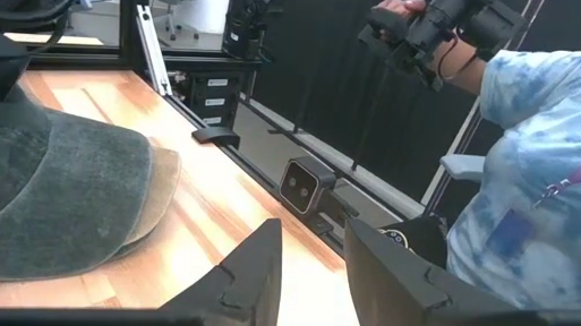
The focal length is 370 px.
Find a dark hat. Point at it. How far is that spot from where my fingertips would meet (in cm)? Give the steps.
Where the fingertips would meet: pixel (316, 237), depth ≈ 11.0 cm
Dark hat: pixel (36, 177), depth ≈ 24.4 cm
Ahead = object depth − fingertip depth = 24.4 − 11.0 = 13.4 cm
Right of the fingertips ≈ -17.5 cm
Down from the fingertips ≈ -1.7 cm
Distance = √(ahead² + right² + down²) = √(13.4² + (-17.5)² + (-1.7)²) = 22.1 cm
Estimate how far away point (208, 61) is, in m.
0.713
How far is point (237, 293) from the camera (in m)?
0.063
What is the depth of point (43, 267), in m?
0.247
